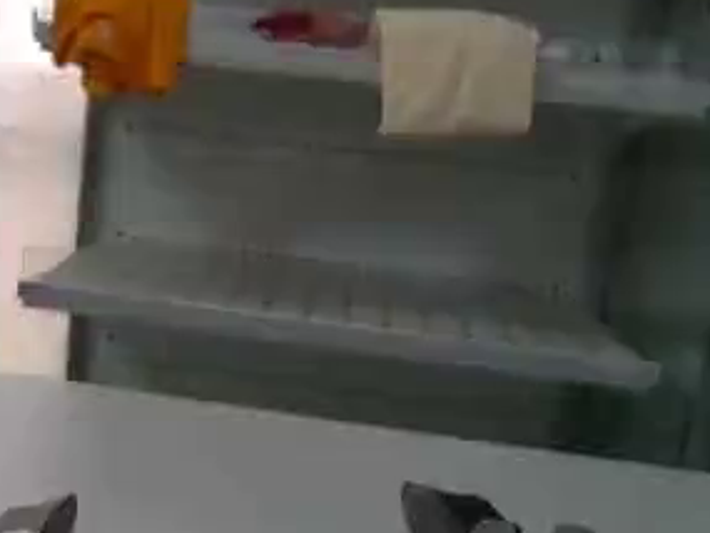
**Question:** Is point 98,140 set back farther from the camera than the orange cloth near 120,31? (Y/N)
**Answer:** Y

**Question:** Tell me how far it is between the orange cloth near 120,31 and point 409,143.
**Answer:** 574 millimetres

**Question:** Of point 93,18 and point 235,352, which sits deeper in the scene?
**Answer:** Point 235,352

